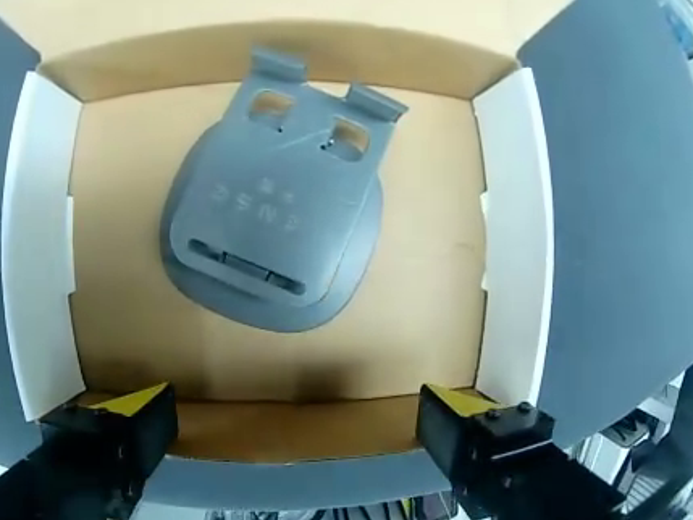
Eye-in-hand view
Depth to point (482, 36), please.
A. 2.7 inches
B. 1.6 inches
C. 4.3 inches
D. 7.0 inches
C
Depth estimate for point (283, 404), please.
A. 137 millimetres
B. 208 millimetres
A
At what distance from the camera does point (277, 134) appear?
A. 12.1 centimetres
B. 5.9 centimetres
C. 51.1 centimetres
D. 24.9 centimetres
A
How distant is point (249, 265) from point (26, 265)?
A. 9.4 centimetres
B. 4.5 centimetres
A
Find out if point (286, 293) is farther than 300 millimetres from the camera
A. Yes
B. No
B
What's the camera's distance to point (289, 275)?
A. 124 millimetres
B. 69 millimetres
A
